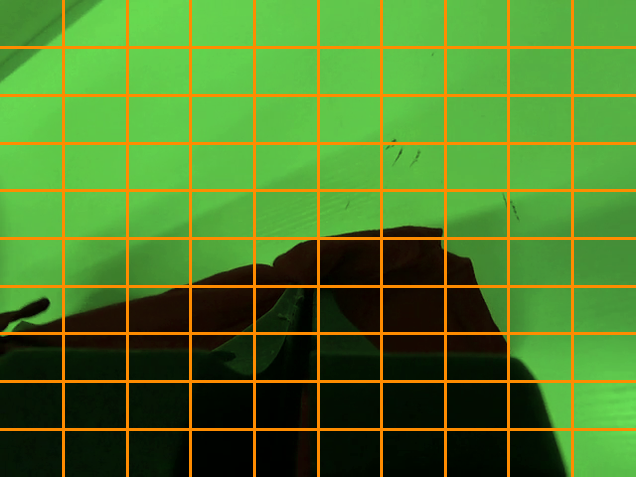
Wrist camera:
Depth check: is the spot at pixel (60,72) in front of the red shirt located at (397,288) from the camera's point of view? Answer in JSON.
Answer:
{"value": false}
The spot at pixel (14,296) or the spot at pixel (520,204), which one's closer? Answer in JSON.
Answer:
{"value": "spot at pixel (520,204)"}
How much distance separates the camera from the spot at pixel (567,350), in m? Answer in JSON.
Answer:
{"value_m": 0.263}
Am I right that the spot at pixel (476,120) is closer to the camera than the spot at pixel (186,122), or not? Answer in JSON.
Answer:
{"value": true}
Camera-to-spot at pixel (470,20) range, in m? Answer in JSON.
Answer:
{"value_m": 0.290}
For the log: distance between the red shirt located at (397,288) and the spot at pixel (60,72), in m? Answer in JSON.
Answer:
{"value_m": 0.494}
